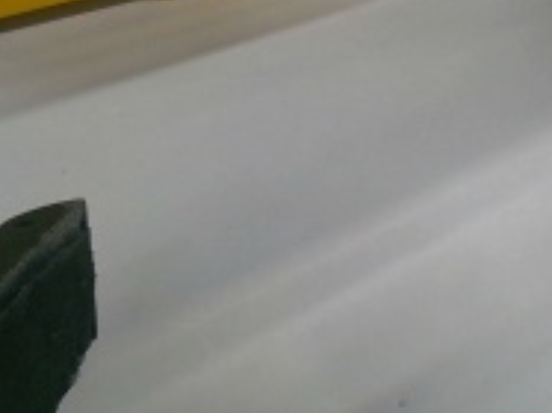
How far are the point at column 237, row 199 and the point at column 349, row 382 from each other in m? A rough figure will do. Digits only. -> 0.07
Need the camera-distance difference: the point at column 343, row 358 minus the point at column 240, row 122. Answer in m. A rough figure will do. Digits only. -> -0.05
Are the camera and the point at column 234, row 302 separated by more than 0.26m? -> No
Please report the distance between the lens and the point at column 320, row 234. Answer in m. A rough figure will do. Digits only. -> 0.20
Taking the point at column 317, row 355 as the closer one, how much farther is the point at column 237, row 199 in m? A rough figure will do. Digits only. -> 0.03
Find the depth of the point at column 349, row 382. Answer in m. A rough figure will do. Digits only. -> 0.17
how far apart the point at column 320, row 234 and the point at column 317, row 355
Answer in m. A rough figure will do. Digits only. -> 0.04
